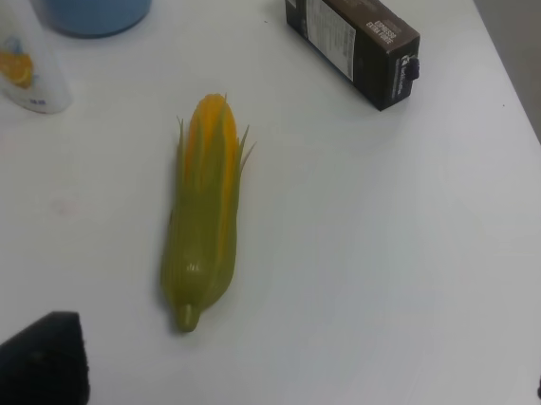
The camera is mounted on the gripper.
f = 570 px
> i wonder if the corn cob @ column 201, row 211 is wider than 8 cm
nope
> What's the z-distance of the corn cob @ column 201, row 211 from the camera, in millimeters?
381 mm
